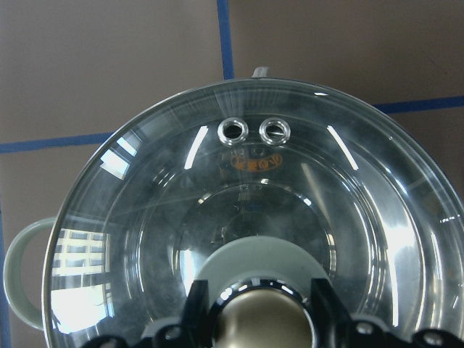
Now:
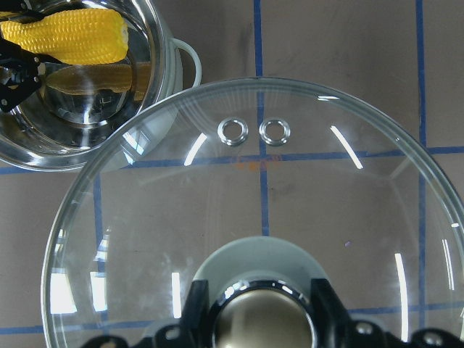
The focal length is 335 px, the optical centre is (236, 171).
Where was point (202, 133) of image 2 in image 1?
moved
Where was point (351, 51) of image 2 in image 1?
out of view
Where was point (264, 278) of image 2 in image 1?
moved
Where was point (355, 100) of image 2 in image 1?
moved
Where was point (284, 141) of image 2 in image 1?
moved
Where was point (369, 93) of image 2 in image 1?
out of view
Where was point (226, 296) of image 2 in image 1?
moved
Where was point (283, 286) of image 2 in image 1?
moved
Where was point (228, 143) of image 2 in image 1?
moved
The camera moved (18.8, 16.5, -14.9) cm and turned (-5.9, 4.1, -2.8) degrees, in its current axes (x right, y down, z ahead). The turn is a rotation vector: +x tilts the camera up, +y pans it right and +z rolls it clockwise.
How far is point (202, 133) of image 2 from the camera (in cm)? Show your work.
In image 1: it moved, so can't triangulate
Estimated depth ≈ 22.4 cm
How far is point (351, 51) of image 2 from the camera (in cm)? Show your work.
In image 1: out of view, so can't triangulate
Estimated depth ≈ 47.8 cm
